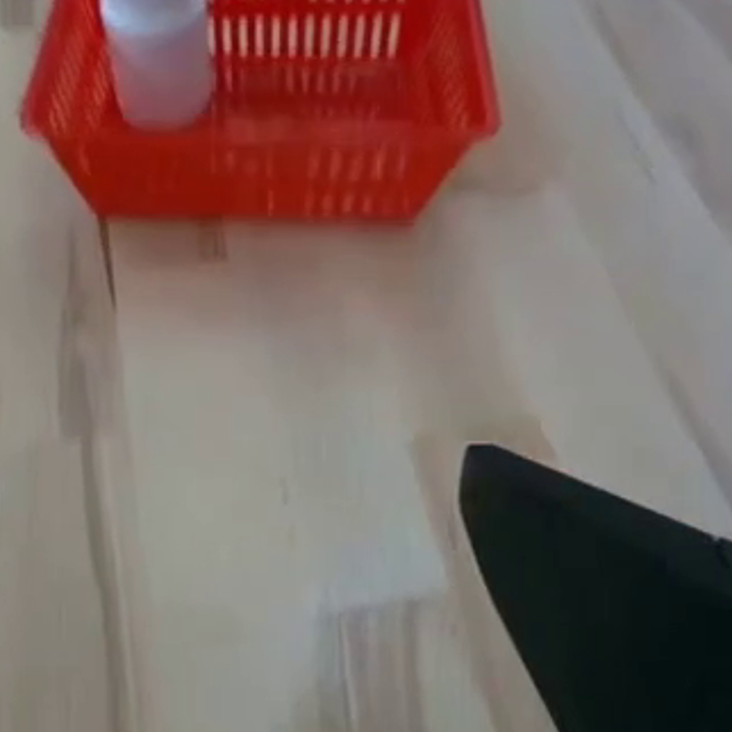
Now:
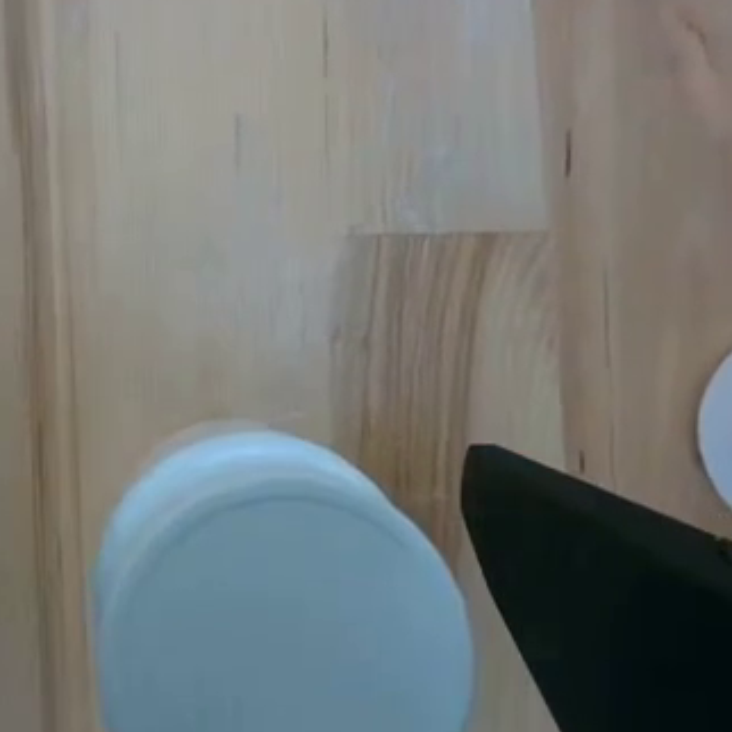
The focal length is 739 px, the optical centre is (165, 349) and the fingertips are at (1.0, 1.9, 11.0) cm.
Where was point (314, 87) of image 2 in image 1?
[279, 511]
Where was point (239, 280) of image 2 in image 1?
[245, 655]
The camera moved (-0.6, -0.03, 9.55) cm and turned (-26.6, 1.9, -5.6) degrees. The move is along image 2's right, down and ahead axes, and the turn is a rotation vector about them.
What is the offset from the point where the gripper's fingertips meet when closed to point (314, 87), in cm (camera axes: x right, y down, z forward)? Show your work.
In image 1: (279, 511)
Lens distortion: small
Corrected for the turn = (279, 511) rotated by (26.6, -1.9, 5.6) degrees = (255, 171)
Shift in y = 171 − 87 = 84 px
Pixels from centre = 171 − 349 = -178 px
Depth = (focal length × move down − pixels from centre × move ahead) ÷ shift = (739 × (-0.03) − (-178) × 9.55) ÷ 84 = (-22.17 − (-1699.9)) ÷ 84 = 1677.73 ÷ 84 = 20.0 cm
Right of the camera = (x − centre x) × depth ÷ focal length = (314 − 165) × 20.0 ÷ 739 = 4.0 cm
Down from the camera = (y − centre y) × depth ÷ focal length = (87 − 349) × 20.0 ÷ 739 = -7.1 cm
Offset = (right, down, depth) − fingertips = (4.0, -7.1, 20.0) − (1.0, 1.9, 11.0) = (3.0, -9.0, 9.0) cm
Between the fingers? no
